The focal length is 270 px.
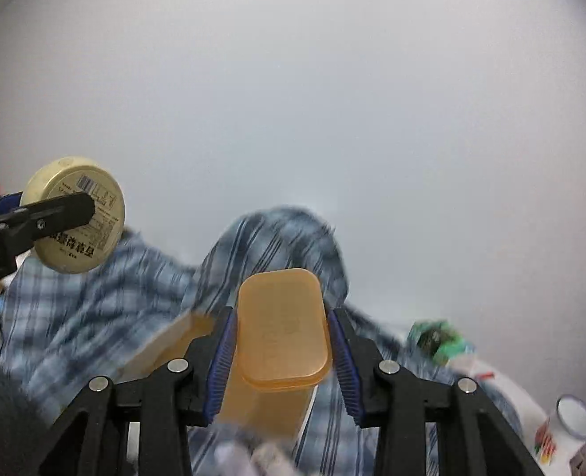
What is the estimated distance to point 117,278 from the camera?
44.9cm

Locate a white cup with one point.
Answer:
[576, 414]

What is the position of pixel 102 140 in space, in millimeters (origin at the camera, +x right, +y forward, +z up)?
(-557, 622, 294)

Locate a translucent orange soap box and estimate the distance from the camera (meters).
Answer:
(283, 330), 0.115 meters

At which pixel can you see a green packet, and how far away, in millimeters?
(436, 339), 449 millimeters

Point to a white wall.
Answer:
[325,125]

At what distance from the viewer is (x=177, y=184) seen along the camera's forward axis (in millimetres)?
611

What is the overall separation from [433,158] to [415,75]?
19.2cm

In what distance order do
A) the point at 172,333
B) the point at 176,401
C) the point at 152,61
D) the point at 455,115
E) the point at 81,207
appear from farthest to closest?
1. the point at 152,61
2. the point at 455,115
3. the point at 172,333
4. the point at 81,207
5. the point at 176,401

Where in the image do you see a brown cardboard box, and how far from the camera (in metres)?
[174, 347], 0.390 metres

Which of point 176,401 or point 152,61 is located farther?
point 152,61

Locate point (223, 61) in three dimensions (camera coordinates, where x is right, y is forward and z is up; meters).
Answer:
(-0.159, 0.538, 0.425)

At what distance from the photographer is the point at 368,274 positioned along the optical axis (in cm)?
58.2

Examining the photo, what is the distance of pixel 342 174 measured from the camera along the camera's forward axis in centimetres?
55.4

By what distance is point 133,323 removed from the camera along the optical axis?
39.3 centimetres

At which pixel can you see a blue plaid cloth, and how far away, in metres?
(94, 303), 0.386 metres

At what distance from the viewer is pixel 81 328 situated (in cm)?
33.4

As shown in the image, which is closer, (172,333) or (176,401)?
(176,401)

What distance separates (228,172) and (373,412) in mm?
586

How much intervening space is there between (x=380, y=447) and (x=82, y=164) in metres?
0.19

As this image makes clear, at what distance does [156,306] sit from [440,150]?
663 millimetres

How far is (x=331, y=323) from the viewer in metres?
0.11

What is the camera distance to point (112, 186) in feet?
0.47
